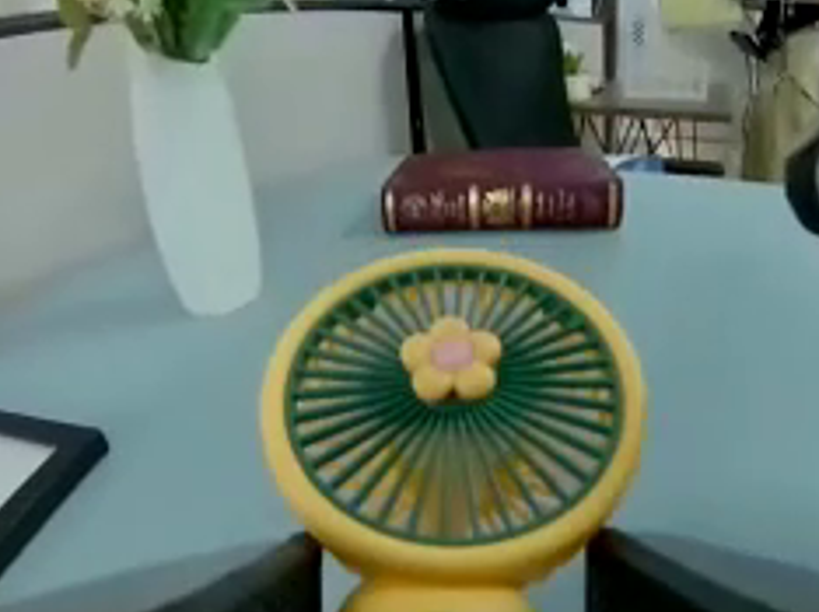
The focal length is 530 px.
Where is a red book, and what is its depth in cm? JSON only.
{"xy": [470, 190], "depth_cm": 47.8}
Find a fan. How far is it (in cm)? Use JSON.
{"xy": [456, 400], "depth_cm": 9.6}
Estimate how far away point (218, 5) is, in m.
0.275
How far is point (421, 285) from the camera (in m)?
0.110
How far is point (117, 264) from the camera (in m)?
0.478
